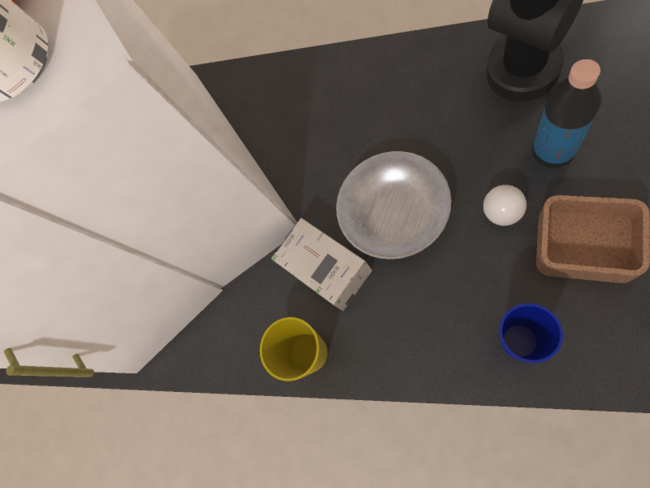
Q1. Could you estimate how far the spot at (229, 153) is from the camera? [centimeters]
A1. Estimated at 57.2 centimetres.

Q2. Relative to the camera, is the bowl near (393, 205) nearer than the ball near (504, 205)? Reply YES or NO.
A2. NO

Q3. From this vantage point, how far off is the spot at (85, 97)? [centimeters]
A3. Close to 38.7 centimetres.

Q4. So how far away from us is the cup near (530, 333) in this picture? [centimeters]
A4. Somewhere near 65.0 centimetres.

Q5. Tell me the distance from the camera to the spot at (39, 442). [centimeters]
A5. 181.4 centimetres.

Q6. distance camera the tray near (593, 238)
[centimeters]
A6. About 66.4 centimetres.

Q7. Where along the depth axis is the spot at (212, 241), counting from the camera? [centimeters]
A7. The depth is 66.7 centimetres.

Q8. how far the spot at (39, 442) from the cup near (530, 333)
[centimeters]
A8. ~190.9 centimetres

